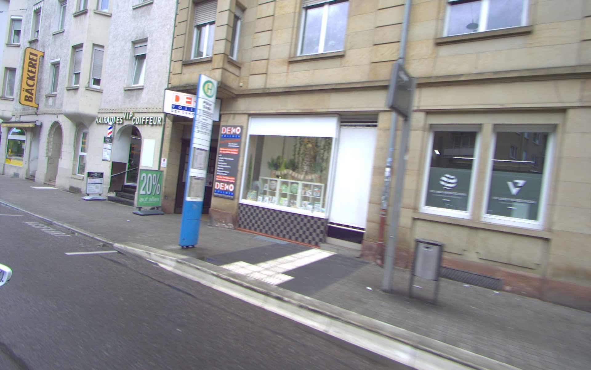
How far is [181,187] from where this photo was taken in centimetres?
1157

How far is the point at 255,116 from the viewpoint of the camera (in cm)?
908

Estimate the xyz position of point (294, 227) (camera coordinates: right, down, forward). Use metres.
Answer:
(-0.07, 0.88, 8.18)

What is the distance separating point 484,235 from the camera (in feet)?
19.4

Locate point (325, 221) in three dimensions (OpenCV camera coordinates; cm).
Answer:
(72, 69, 776)

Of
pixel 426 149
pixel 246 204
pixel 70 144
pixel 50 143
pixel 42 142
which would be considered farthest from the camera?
pixel 42 142

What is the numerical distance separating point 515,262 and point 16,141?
26.8m

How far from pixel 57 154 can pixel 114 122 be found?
21.4 ft

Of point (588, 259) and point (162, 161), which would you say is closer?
point (588, 259)

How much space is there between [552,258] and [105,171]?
1505 centimetres

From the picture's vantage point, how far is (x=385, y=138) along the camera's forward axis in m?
6.95

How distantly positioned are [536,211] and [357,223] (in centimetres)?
354

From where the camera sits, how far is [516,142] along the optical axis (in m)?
9.80

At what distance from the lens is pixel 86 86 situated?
13.4 meters

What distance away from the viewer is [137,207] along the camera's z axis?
1023 centimetres

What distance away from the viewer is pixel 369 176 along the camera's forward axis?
24.3 ft

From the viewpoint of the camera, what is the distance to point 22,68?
1865 cm

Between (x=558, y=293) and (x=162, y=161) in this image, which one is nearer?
(x=558, y=293)

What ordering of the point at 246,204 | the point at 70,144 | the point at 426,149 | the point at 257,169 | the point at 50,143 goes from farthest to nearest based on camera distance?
the point at 50,143 → the point at 70,144 → the point at 257,169 → the point at 246,204 → the point at 426,149

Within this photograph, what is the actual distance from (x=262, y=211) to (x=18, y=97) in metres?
19.9

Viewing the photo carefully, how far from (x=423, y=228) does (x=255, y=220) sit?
15.0 ft

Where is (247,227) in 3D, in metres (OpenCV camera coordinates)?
(-1.47, 0.97, 9.06)

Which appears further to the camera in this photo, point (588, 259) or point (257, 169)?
point (257, 169)
